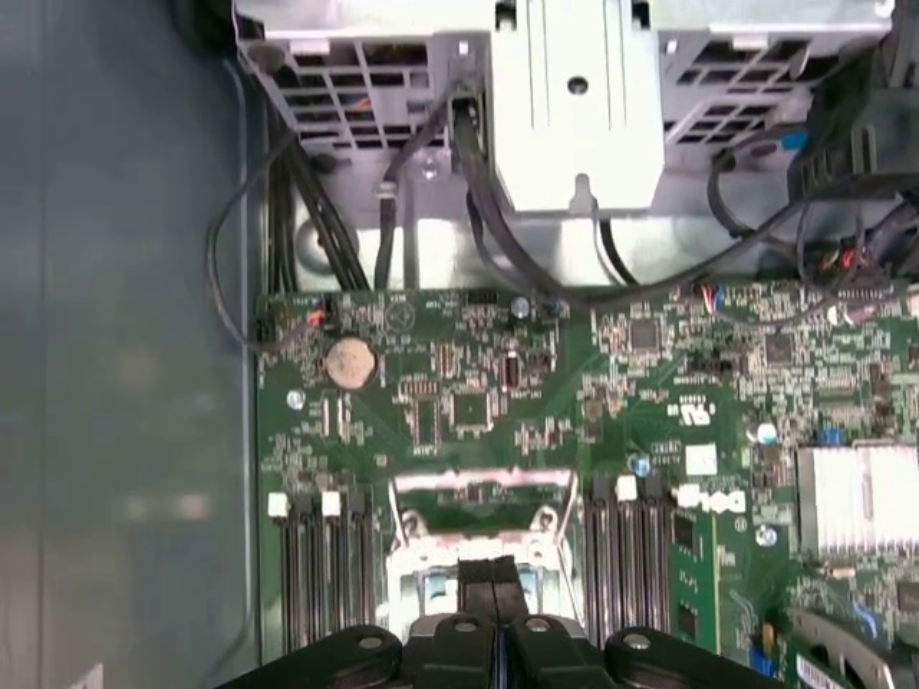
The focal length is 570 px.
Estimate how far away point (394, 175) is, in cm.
25.2
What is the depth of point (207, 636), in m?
0.19
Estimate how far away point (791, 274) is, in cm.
25.0
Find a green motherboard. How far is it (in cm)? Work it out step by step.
Location: (639, 448)
Endpoints: (259, 481), (909, 490)
Size in pixels = √((909 - 259)² + (490 - 481)²) = 650 px
Physical size ≈ 26.8 cm
Depth = focal length × physical size / size in pixels = 570 × 26.8 / 650 = 23.5 cm
